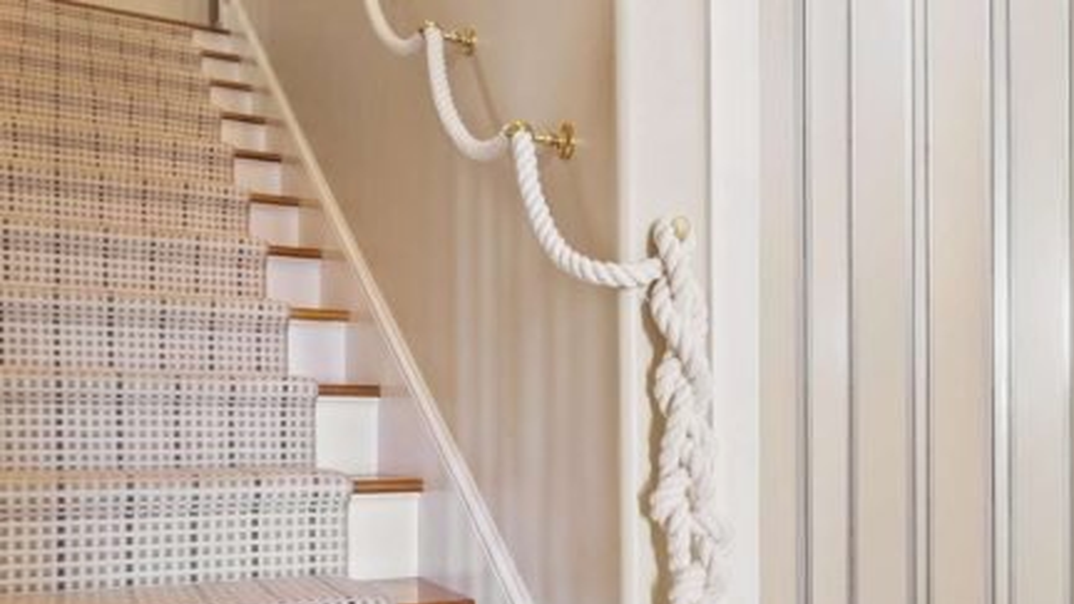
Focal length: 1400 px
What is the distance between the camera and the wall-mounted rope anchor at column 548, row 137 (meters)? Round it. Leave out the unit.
2.07
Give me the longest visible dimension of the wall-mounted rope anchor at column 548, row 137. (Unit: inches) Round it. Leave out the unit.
4
